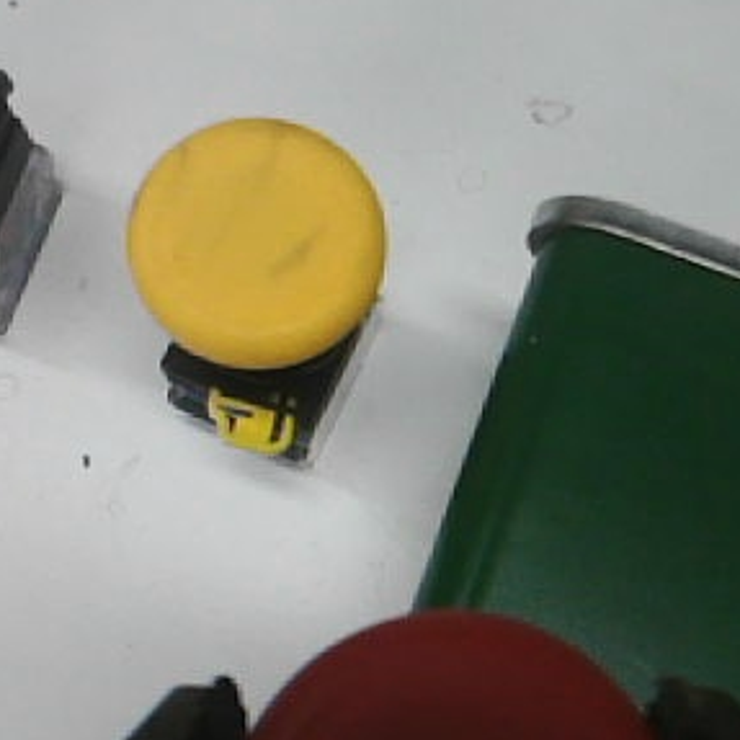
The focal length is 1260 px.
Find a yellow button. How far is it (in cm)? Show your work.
Pixel: (253, 238)
Edge pixels: (130, 243), (385, 243)
Span in the image = 385 - 130 = 255 px
Real span ~ 3.7 cm
Distance from the camera = focal length * real span / span in the image = 1260 * 3.7 / 255 = 18.3 cm
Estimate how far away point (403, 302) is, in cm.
26.3
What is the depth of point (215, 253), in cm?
18.5
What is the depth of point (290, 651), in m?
0.248
